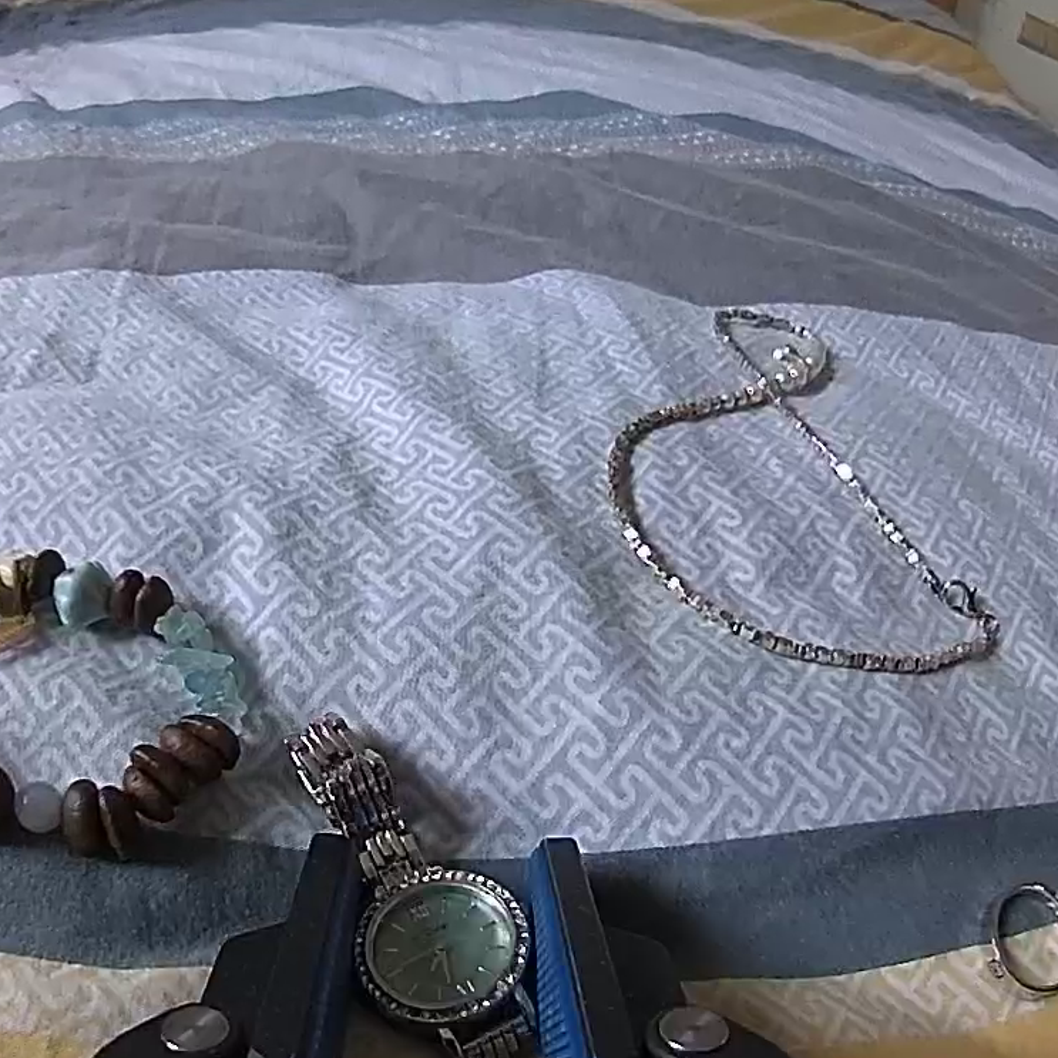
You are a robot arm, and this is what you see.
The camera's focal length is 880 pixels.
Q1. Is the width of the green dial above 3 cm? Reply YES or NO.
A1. NO

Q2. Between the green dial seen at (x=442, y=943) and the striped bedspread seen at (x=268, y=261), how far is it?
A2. 21.6 cm

